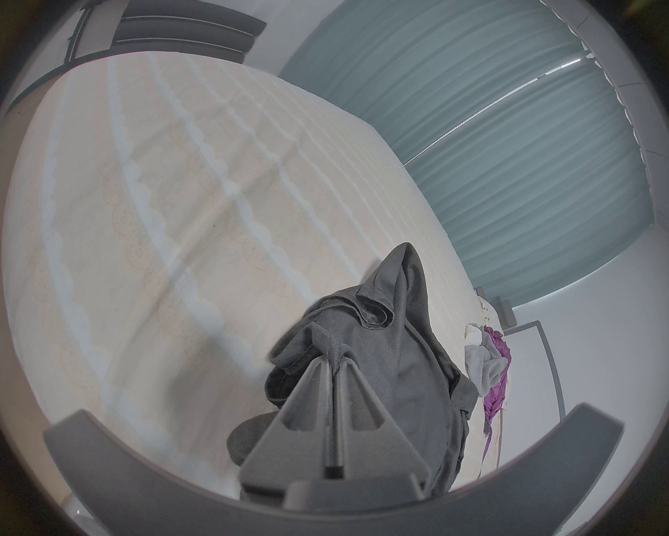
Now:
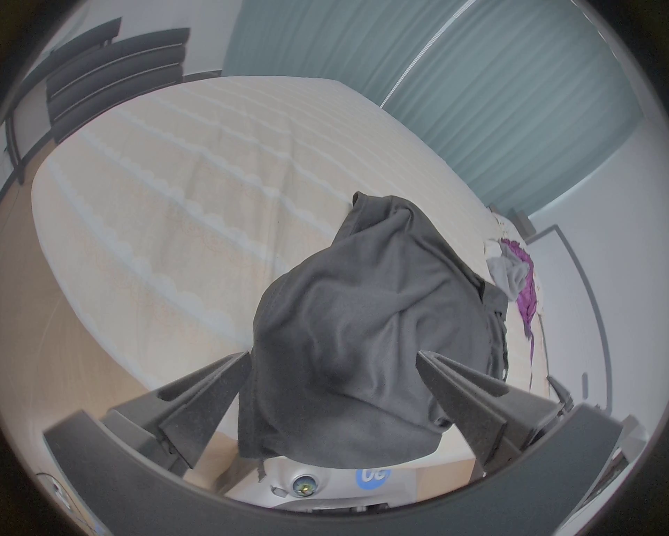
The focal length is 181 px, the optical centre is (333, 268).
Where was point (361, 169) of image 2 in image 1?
[359, 208]
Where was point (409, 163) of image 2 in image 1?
[413, 223]
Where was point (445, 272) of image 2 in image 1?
[418, 357]
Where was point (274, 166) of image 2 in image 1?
[254, 163]
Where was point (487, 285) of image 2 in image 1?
[462, 378]
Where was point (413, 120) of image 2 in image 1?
[428, 187]
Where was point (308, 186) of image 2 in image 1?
[283, 200]
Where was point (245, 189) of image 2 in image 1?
[201, 172]
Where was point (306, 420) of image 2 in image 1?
out of view
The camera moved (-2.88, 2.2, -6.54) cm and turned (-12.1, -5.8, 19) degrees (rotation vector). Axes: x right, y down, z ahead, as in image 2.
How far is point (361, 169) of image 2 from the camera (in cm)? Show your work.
Match in image 1: (359, 208)
Lens distortion: too large to triangulate
Depth by eye ≈ 33.6 cm
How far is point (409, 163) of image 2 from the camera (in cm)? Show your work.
Match in image 1: (413, 223)
Lens distortion: too large to triangulate
Depth by eye ≈ 51.9 cm
